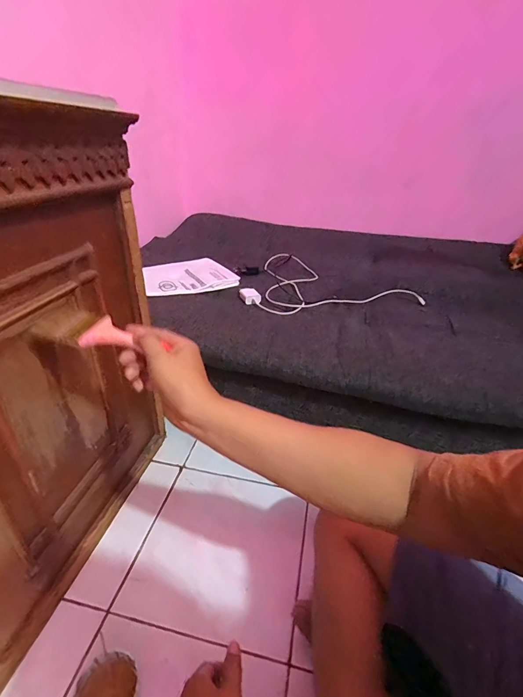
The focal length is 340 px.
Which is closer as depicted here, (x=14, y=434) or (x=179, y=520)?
(x=14, y=434)

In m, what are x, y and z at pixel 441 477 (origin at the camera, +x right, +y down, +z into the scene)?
(0.166, 0.120, 0.315)

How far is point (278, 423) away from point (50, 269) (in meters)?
0.381

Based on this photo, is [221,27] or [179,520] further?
[221,27]

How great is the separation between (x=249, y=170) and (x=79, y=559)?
1596mm

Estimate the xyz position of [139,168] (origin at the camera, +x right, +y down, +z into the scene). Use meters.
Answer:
(-0.682, -1.009, 1.908)

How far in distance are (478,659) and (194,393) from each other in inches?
17.09

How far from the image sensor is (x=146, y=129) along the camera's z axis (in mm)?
1738

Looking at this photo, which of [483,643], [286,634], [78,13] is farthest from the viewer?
[78,13]

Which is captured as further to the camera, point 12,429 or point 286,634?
point 286,634

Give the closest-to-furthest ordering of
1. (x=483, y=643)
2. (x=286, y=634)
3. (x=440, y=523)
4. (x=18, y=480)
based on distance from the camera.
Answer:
(x=440, y=523)
(x=483, y=643)
(x=18, y=480)
(x=286, y=634)

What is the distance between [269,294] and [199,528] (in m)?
0.579

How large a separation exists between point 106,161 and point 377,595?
0.726 meters

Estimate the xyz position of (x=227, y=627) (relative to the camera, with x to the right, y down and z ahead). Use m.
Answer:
(-0.054, 0.450, 0.550)

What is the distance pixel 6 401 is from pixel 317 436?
38.5 centimetres

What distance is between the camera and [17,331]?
1.383 ft

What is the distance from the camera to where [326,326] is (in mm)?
792

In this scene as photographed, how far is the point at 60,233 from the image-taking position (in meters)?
0.489

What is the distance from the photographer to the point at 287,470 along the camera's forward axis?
0.358m

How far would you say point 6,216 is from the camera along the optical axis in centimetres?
40.1

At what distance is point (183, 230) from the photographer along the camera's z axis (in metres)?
1.282

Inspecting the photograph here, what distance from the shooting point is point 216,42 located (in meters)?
1.315

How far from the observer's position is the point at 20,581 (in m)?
0.492
